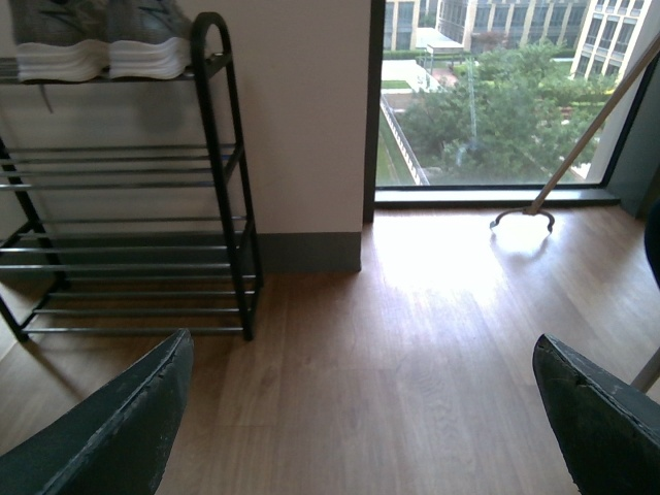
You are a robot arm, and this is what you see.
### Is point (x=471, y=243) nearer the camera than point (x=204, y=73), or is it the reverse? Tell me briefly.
Point (x=204, y=73), I think.

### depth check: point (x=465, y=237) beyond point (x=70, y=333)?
yes

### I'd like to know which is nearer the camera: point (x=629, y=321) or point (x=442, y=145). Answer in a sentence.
The nearer one is point (x=629, y=321).

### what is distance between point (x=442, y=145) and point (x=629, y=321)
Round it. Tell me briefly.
Roughly 29 inches.

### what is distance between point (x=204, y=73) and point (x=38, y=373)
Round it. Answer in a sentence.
They're about 25 inches apart.

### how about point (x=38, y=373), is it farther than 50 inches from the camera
no

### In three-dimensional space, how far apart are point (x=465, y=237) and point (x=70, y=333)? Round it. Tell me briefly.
roughly 40 inches

